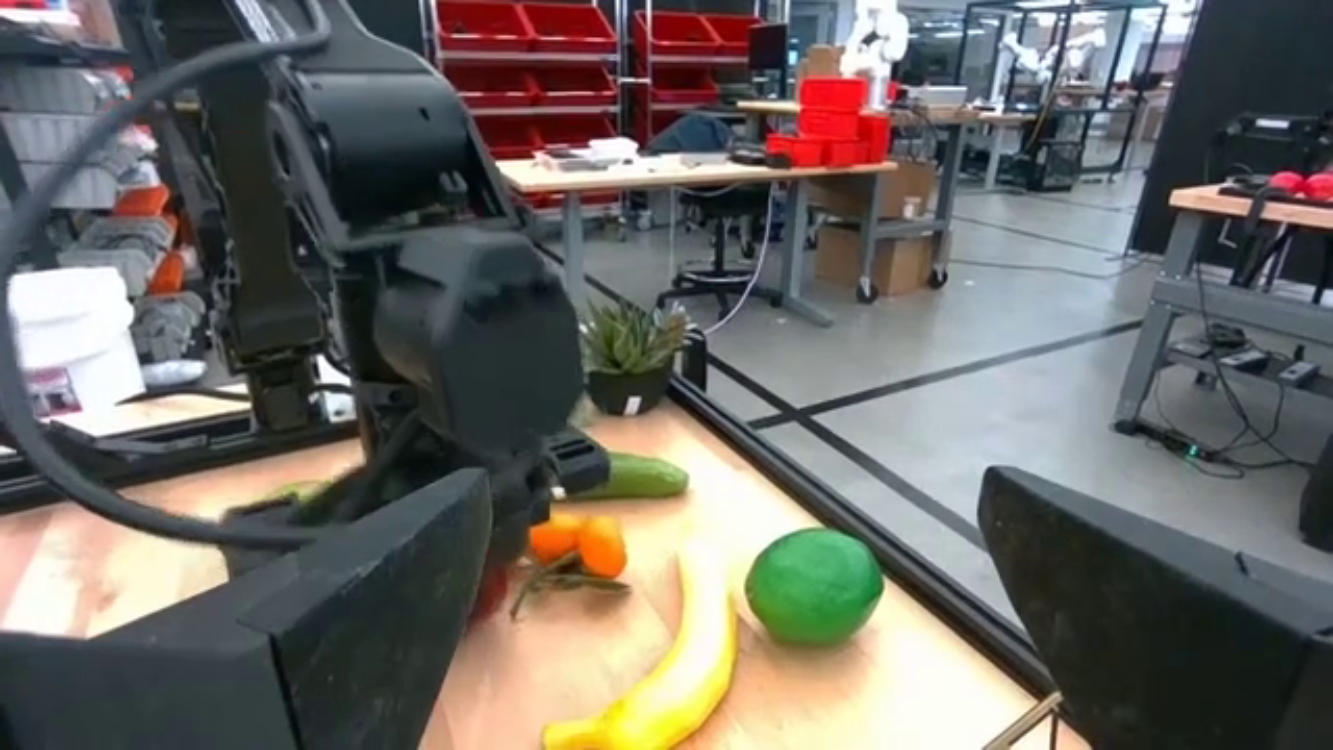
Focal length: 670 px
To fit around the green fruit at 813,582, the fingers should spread 0.080 m.
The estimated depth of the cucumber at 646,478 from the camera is 0.548 m.
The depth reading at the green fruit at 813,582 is 0.392 m.
